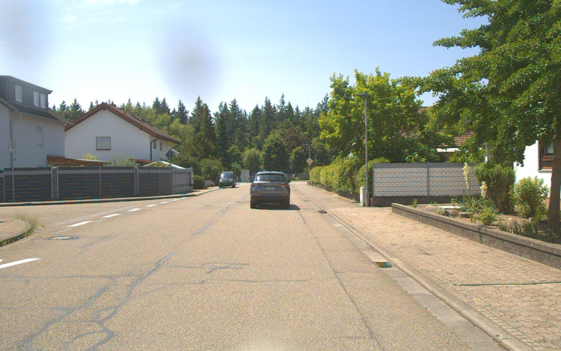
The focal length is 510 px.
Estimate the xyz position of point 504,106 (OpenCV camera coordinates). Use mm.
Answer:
(5032, -1480, 11419)

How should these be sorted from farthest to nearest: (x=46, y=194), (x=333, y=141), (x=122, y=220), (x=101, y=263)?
(x=46, y=194) → (x=333, y=141) → (x=122, y=220) → (x=101, y=263)

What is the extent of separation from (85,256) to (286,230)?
5452 millimetres

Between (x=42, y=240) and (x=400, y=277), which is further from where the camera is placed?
(x=42, y=240)

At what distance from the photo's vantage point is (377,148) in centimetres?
2725

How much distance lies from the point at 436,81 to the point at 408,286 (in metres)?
5.82

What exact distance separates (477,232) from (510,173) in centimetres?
708

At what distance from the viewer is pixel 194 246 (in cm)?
1058

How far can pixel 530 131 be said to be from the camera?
393 inches

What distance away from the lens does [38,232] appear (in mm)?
13768

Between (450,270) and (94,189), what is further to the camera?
(94,189)

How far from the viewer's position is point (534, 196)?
1513 cm

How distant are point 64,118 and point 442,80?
38.9 meters

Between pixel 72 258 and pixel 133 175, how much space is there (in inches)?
991

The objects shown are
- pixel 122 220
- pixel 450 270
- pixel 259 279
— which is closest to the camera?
pixel 259 279

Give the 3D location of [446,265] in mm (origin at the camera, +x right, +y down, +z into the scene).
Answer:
(2694, 1394, 8253)

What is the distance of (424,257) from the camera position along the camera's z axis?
9.05m

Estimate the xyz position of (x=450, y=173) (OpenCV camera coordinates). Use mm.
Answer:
(7625, -102, 22826)

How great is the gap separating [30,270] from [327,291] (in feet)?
16.5

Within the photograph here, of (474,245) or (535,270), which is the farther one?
(474,245)

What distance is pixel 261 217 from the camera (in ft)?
58.4

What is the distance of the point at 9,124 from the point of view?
114 feet

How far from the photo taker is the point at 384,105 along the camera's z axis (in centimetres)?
2619
